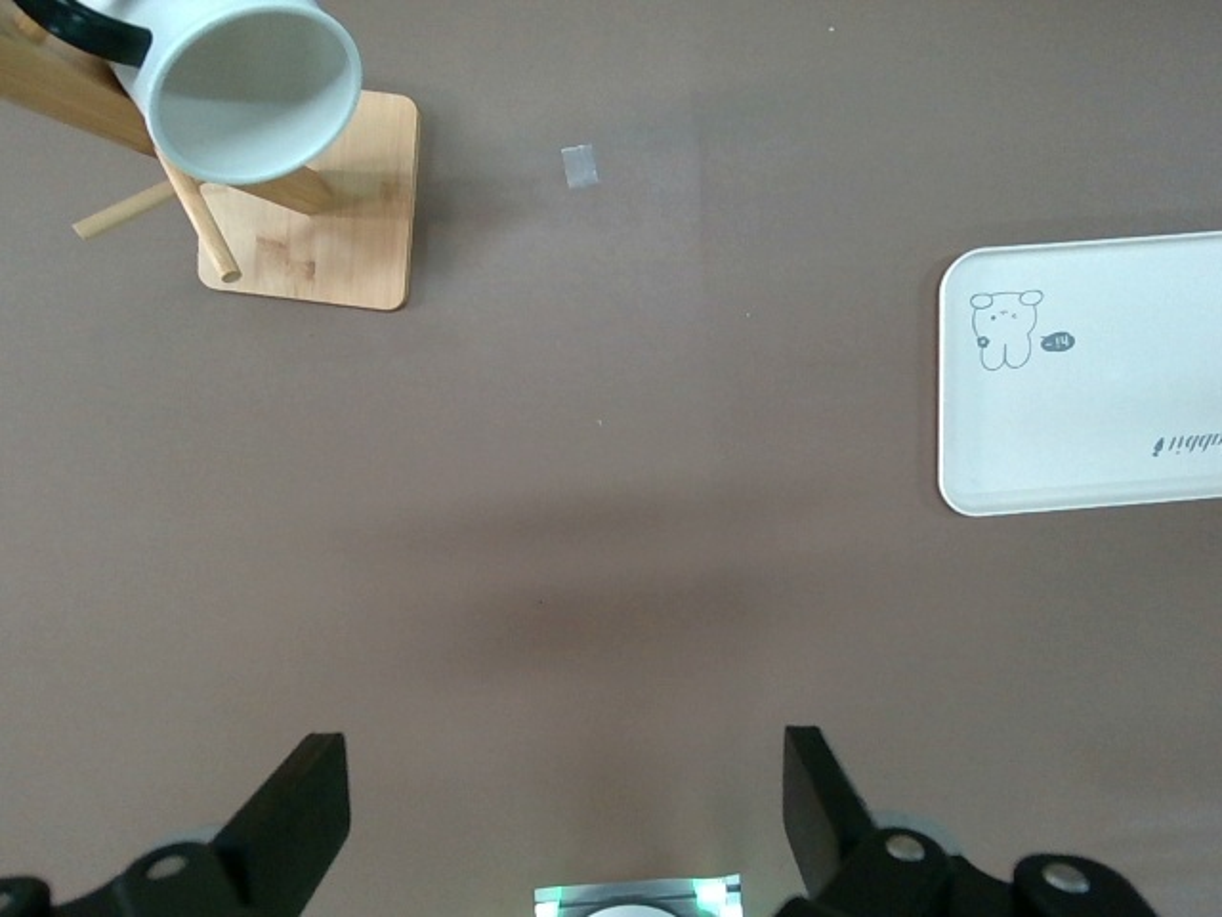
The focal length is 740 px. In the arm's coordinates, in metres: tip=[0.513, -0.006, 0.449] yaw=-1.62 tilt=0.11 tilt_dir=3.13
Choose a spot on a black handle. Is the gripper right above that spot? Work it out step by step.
Black handle: at (117, 42)
Spot straight below the gripper: (601, 431)
Gap right in the picture ≈ -0.173 m
Gap up in the picture ≈ 0.198 m
Picture right, in the arm's axes = (cos(yaw), sin(yaw)) = (cos(-1.62), sin(-1.62)) = (-0.049, -0.999)
Picture up, in the arm's axes = (-sin(yaw), cos(yaw)) = (0.999, -0.049)
Move = gap right × picture right + gap up × picture up = -0.173 × (-0.049, -0.999) + 0.198 × (0.999, -0.049) = (0.206, 0.163) m
New position = tip + move = (0.513, -0.006) + (0.206, 0.163) = (0.719, 0.157) m
Distance to move = √(0.206² + 0.163²) = 0.263 m
Lined up (within 0.02 m)? 0.263 ≥ 0.02, so no
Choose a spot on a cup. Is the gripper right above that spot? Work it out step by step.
Cup: at (243, 86)
Spot straight below the gripper: (601, 431)
Gap right in the picture ≈ -0.163 m
Gap up in the picture ≈ 0.204 m
Picture right, in the arm's axes = (cos(yaw), sin(yaw)) = (cos(-1.62), sin(-1.62)) = (-0.049, -0.999)
Picture up, in the arm's axes = (-sin(yaw), cos(yaw)) = (0.999, -0.049)
Move = gap right × picture right + gap up × picture up = -0.163 × (-0.049, -0.999) + 0.204 × (0.999, -0.049) = (0.212, 0.153) m
New position = tip + move = (0.513, -0.006) + (0.212, 0.153) = (0.725, 0.147) m
Distance to move = √(0.212² + 0.153²) = 0.261 m
Lined up (within 0.02 m)? 0.261 ≥ 0.02, so no
